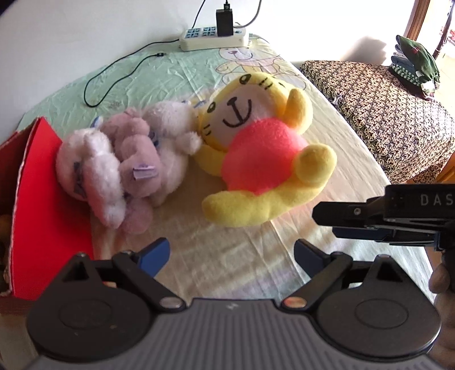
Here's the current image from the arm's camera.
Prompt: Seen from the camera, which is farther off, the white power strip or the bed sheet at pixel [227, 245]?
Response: The white power strip

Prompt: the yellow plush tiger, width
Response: About 4.9 inches

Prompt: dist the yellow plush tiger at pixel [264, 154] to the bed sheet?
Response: About 3.9 inches

